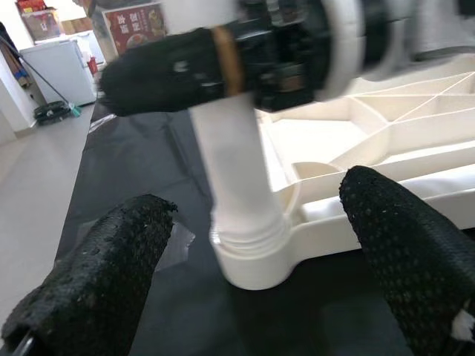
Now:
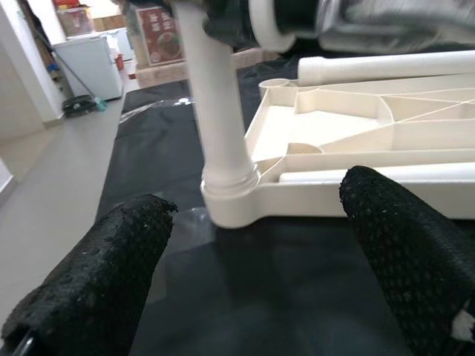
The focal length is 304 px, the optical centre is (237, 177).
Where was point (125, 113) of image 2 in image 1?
[95, 121]
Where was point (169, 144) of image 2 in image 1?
[141, 154]
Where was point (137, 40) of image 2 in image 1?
[106, 43]
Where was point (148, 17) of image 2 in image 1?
[116, 19]
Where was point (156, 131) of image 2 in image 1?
[127, 140]
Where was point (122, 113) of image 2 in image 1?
[91, 121]
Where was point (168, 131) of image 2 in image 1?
[140, 140]
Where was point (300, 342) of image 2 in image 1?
out of view
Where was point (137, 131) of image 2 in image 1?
[107, 141]
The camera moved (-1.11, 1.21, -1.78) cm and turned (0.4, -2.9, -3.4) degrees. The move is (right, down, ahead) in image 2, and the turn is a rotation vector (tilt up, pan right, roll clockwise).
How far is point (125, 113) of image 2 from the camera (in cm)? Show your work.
Match in image 1: (95, 121)
Lens distortion: small
With the camera's turn undone = (95, 121) rotated by (-0.4, 2.9, 3.4) degrees = (117, 117)
Shift in x = 117 - 125 = -8 px, too small to triangulate
Depth by eye: about 63.4 cm
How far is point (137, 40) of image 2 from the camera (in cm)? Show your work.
Match in image 1: (106, 43)
Lens distortion: small
With the camera's turn undone = (106, 43) rotated by (-0.4, 2.9, 3.4) degrees = (132, 41)
Shift in x = 132 - 137 = -5 px, too small to triangulate
Depth by eye: about 106.3 cm
